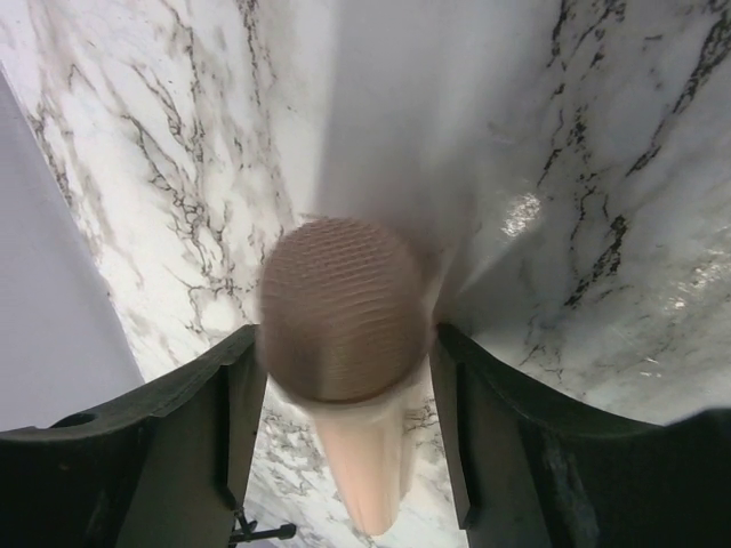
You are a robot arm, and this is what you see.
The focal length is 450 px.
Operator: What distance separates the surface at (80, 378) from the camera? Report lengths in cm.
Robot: It's 36.6 cm away.
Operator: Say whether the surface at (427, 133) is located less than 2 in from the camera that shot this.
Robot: No.
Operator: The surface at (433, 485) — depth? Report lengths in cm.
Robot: The surface at (433, 485) sits about 24.1 cm away.
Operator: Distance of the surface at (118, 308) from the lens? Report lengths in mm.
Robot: About 328 mm from the camera.
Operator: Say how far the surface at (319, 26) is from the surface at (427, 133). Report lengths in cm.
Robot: approx 3.5 cm
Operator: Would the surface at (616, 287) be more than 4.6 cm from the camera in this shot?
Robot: Yes.
